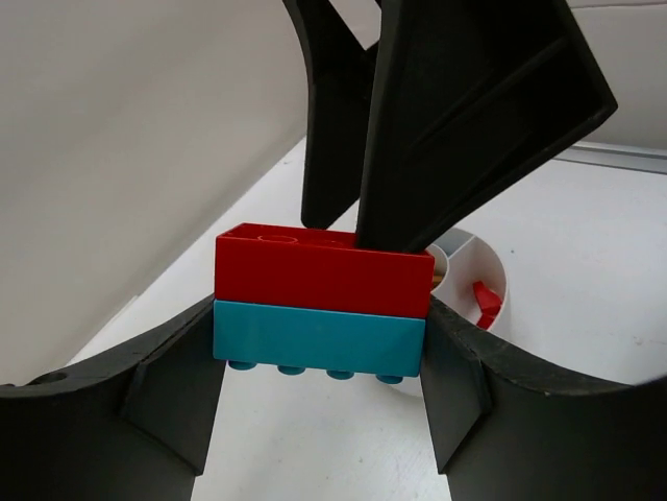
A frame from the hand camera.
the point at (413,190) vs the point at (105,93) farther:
The point at (105,93).
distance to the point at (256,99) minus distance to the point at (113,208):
0.133 metres.
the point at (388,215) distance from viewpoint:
0.117 metres.
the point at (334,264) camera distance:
0.118 metres.
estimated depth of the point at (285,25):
0.742 metres.
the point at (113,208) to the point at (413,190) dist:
0.614 metres.
